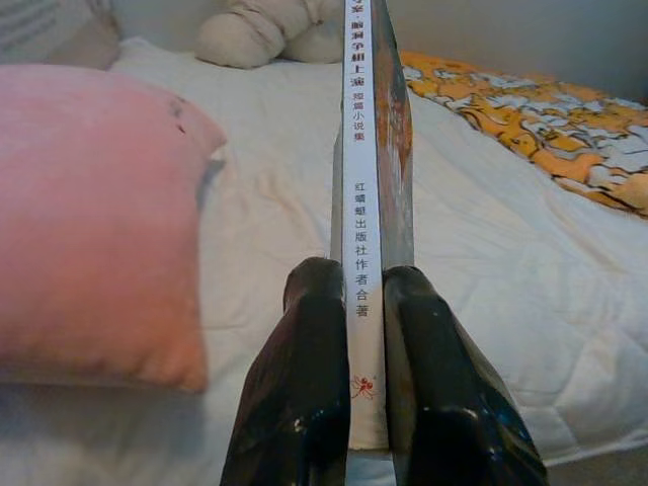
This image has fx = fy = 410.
Where along the depth axis is the spot at column 626, row 387, counting from the camera?
Maybe 39.5 cm.
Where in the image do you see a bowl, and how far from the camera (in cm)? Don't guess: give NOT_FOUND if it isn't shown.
NOT_FOUND
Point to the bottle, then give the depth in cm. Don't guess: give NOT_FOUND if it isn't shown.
NOT_FOUND
Which is more close to camera, the spot at column 141, row 108 or the thin paperback book? Don't guess: give NOT_FOUND if it isn't shown.
That would be the thin paperback book.
Let me know the depth of the spot at column 571, row 316.
Estimated at 41.9 cm.
